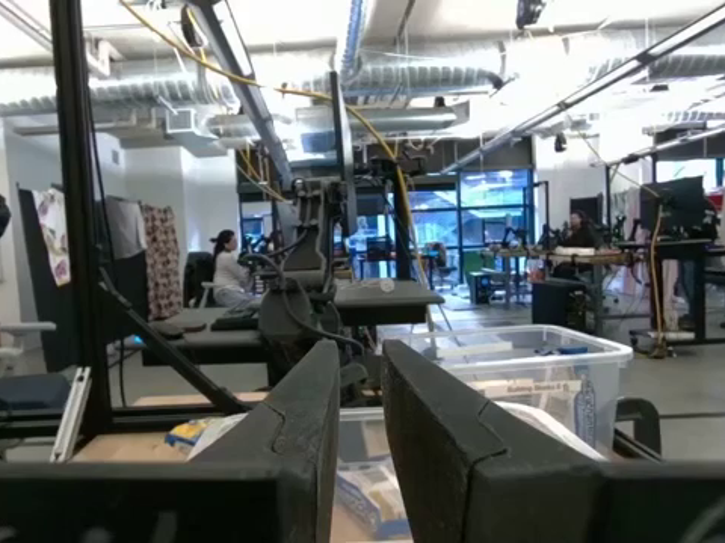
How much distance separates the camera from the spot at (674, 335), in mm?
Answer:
That's 4165 mm.
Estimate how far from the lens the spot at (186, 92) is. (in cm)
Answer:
Roughly 427.1 cm from the viewpoint.
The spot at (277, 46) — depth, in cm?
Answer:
About 419.7 cm from the camera.
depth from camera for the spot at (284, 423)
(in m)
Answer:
0.067 m.
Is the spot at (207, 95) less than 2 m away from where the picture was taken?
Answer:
No
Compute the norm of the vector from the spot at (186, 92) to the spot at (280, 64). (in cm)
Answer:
roughly 88.2 cm
